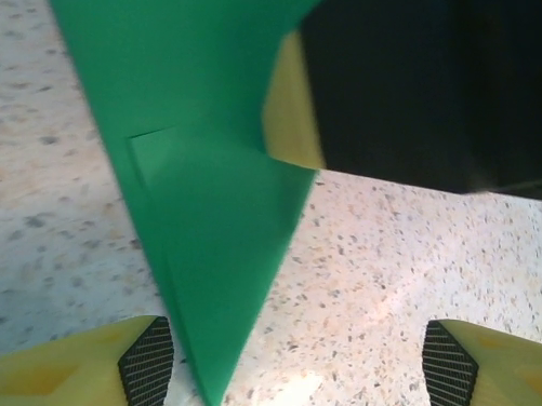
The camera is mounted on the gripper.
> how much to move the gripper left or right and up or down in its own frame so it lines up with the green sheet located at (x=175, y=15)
left 1.9 in and up 2.3 in
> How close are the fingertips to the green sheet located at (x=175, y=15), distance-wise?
~5.2 in
